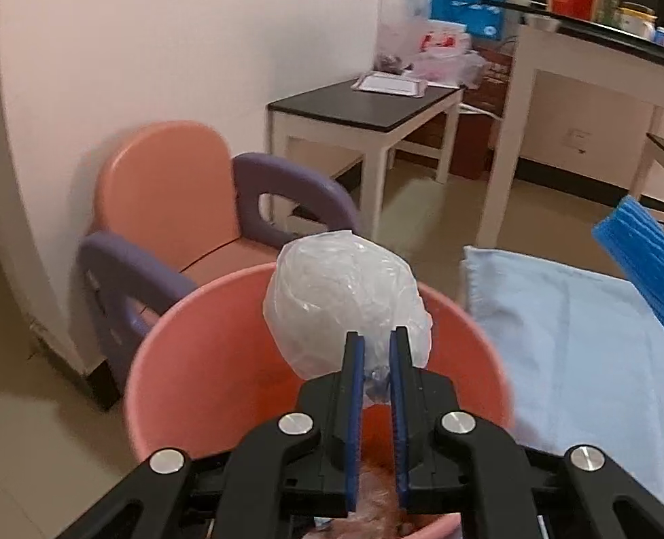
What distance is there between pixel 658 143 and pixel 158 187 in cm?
157.3

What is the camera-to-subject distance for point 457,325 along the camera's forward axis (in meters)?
0.275

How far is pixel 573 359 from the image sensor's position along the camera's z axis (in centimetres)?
28.6

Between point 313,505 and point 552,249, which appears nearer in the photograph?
point 313,505

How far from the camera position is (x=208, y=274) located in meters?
0.731

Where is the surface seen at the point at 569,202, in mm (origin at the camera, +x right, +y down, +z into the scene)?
(1065, -288, 1657)

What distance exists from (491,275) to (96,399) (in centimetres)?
76.5

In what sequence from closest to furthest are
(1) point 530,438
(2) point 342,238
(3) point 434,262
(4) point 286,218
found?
(2) point 342,238, (1) point 530,438, (4) point 286,218, (3) point 434,262

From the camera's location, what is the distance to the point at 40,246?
0.533m

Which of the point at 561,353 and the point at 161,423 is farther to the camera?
the point at 561,353

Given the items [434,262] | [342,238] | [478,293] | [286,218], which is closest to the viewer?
[342,238]

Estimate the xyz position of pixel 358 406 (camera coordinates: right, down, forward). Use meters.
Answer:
(0.005, 0.030, 0.089)

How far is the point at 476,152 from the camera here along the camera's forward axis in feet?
5.673

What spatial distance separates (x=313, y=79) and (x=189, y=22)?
52.4 centimetres

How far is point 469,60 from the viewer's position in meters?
1.307

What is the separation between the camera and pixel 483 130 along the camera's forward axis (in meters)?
1.671

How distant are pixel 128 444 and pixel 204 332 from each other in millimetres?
597

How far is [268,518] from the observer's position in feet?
0.188

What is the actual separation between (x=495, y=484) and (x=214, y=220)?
2.428 feet

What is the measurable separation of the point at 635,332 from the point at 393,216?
3.915 feet

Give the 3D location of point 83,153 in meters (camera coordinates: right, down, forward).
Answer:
(-0.395, -0.169, 0.556)

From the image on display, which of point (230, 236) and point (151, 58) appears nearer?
point (151, 58)

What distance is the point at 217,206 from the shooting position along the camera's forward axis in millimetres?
744
